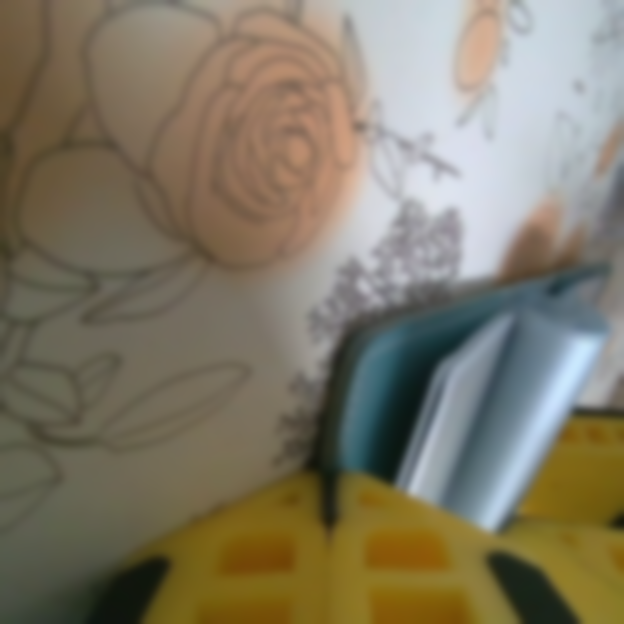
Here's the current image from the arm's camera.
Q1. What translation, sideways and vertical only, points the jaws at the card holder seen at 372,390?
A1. right by 0.8 cm, then up by 2.1 cm

